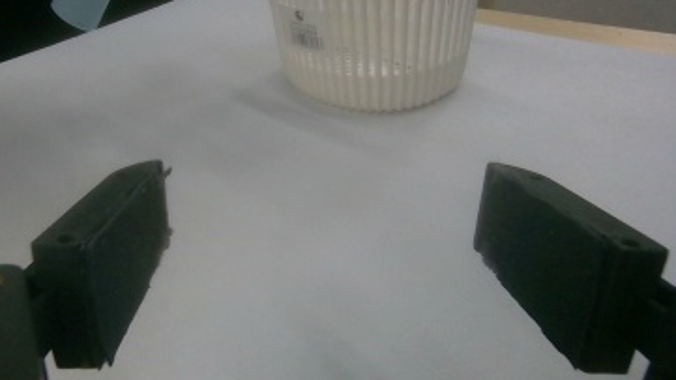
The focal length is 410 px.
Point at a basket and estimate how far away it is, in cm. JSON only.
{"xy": [375, 19], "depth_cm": 25.1}
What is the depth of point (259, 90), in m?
0.346
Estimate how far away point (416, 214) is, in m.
0.213
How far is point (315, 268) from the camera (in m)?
0.194
